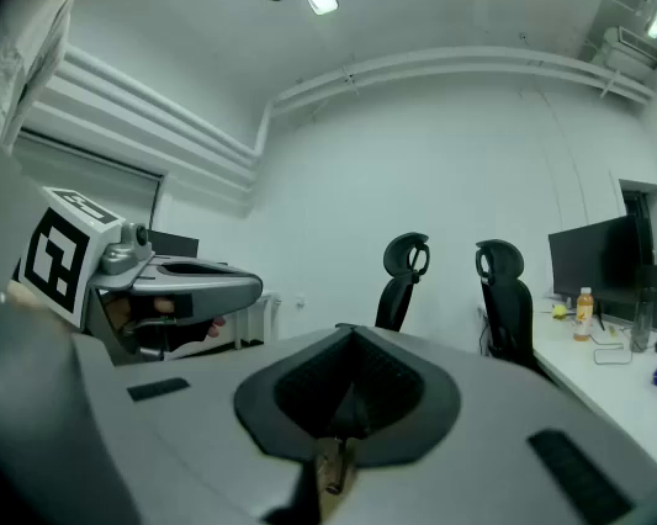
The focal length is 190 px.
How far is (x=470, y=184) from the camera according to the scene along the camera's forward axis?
112.5 centimetres

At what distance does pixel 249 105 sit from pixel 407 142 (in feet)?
6.637

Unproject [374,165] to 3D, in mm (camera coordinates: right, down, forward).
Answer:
(406, -880, 1518)

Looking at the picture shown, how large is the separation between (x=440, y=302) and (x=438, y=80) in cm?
218.4

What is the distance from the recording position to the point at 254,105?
1.848 metres

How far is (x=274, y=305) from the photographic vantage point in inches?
76.41

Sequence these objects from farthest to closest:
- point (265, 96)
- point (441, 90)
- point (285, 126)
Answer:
1. point (285, 126)
2. point (265, 96)
3. point (441, 90)

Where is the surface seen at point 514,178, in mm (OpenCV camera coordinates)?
(1444, -623, 940)

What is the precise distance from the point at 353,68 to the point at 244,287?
2.078 meters

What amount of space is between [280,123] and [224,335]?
273.1 cm

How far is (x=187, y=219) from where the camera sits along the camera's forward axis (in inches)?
63.13

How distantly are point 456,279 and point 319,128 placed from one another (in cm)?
206.8

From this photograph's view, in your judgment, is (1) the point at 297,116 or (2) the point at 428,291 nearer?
(2) the point at 428,291

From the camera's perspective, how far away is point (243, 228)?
87.37 inches

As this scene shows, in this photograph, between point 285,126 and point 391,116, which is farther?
point 285,126

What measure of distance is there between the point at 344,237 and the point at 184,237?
1421mm

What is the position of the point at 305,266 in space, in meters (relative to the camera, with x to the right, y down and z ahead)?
(-0.228, 0.043, 1.822)

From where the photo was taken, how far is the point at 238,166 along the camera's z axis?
1.871m

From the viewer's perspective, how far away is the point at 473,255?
3.713 feet

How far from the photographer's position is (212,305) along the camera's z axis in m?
0.131

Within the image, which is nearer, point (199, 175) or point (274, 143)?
point (199, 175)

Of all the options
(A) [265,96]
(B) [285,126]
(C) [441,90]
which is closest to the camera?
(C) [441,90]

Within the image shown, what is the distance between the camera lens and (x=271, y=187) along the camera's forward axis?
2.094 m
